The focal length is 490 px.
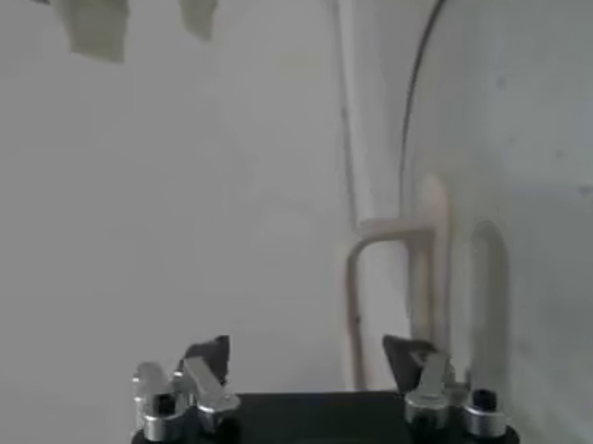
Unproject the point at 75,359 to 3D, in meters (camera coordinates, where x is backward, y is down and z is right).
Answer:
(-0.628, 0.182, -0.293)

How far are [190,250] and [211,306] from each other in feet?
0.258

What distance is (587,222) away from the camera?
0.524 ft

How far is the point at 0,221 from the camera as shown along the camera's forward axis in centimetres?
59.3

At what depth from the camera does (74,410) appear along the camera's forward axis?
2.097 feet

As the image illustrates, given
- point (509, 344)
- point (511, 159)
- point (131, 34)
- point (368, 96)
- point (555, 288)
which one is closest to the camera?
point (555, 288)

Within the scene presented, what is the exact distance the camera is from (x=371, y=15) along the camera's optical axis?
0.405 meters

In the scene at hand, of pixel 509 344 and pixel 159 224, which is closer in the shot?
pixel 509 344

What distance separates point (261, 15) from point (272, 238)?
0.268 m

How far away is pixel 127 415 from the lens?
2.116 ft

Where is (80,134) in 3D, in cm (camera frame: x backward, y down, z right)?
(-58.1, -10.6, -26.3)

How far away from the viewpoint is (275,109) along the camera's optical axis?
0.591 metres

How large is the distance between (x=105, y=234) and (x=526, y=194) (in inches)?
20.79

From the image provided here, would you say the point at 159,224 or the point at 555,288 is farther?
the point at 159,224

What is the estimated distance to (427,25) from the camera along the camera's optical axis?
279 mm

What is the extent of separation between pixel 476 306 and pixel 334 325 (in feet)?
1.306

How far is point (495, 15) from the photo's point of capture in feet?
0.661

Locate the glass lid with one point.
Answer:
[589, 180]
